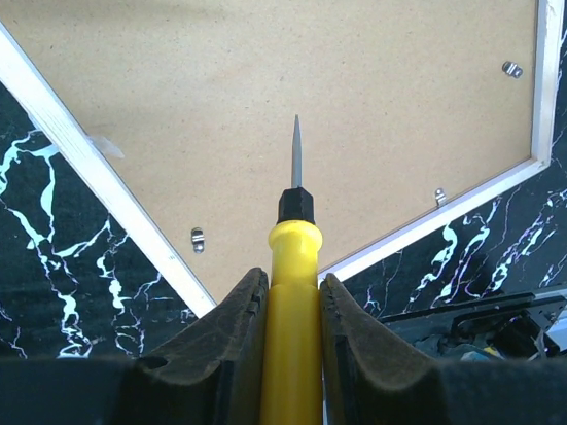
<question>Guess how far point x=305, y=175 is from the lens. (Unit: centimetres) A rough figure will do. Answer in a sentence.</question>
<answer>The z-distance from the camera to point x=305, y=175 is 32 centimetres.</answer>
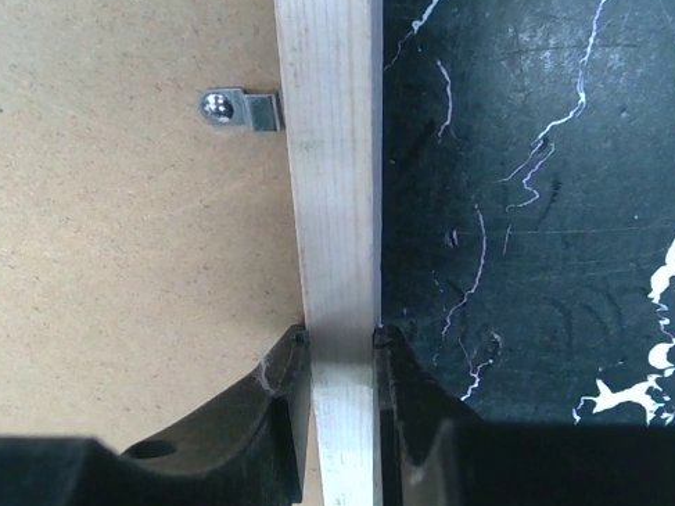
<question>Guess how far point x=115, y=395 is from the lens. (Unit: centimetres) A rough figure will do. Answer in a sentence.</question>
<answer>The z-distance from the camera to point x=115, y=395 is 19 centimetres.</answer>
